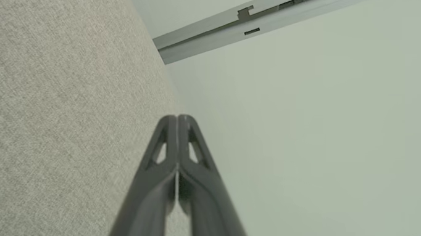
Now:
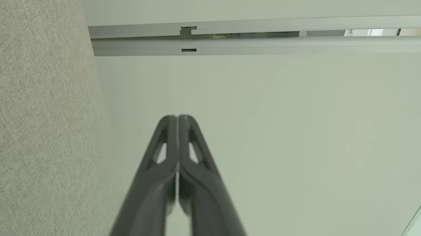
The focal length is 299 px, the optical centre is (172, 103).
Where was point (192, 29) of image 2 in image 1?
[250, 9]
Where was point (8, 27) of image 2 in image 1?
[85, 45]
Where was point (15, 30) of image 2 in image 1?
[91, 47]
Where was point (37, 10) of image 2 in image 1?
[104, 26]
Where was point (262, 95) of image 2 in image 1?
[345, 54]
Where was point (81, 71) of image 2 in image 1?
[154, 73]
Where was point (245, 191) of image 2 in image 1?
[354, 164]
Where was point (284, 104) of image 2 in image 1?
[373, 57]
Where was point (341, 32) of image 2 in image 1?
out of view
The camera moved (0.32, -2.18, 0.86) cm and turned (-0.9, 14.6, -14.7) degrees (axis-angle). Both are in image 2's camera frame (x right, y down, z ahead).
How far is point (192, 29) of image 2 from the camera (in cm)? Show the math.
In image 1: (250, 9)
Lens distortion: small
Corrected for the turn = (250, 9) rotated by (0.9, -14.6, 14.7) degrees = (194, 20)
Shift in y = 20 - 29 = -9 px, too small to triangulate
Depth ≈ 68.5 cm
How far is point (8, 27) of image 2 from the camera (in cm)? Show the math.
In image 1: (85, 45)
Lens distortion: small
Corrected for the turn = (85, 45) rotated by (0.9, -14.6, 14.7) degrees = (15, 1)
Shift in y = 1 - 27 = -26 px
Pixels from centre = 1 - 103 = -102 px
Depth = (focal length · move down - pixels from centre · move ahead) / shift = (299 · (-2.18) - (-102) · 0.86) / (-26) = (-651.82 - (-87.72)) / (-26) = -564.1 / (-26) = 21.7 cm
